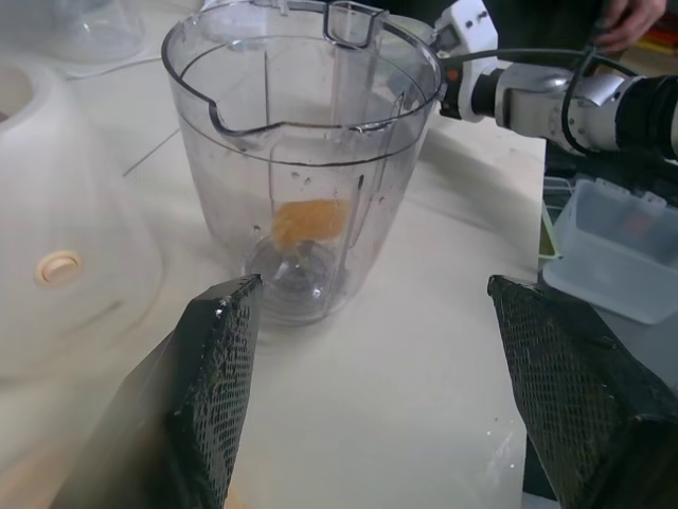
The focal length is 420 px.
Find out if the surface at [367, 165] is farther than 30 cm from the camera
(yes/no)
No

Now find how far the surface at [367, 165] is from the surface at [456, 156].
About 32.0 cm

Estimate the camera's range to the surface at [43, 124].
About 19.9 cm

How far back from the lens is the surface at [63, 83]?
About 22.1 cm

Depth-wise, how much farther is the surface at [511, 84] than the surface at [286, 54]?
About 13.4 cm

Who's closer to the camera, the surface at [456, 156] or the surface at [320, 349]?
The surface at [320, 349]

The surface at [511, 84] to the surface at [63, 83], how far?
About 35.1 cm

